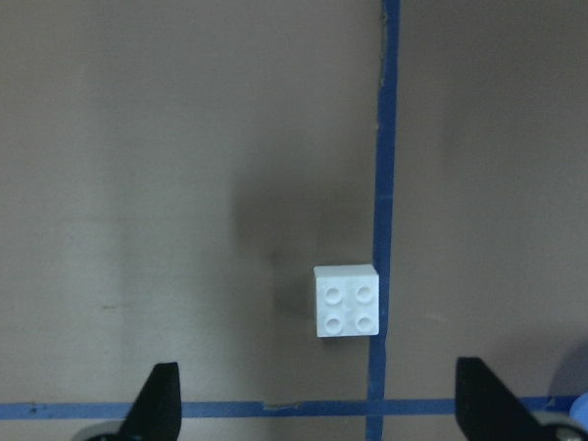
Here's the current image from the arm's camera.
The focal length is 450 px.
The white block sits 0.229 metres from the camera.
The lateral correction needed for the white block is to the right.
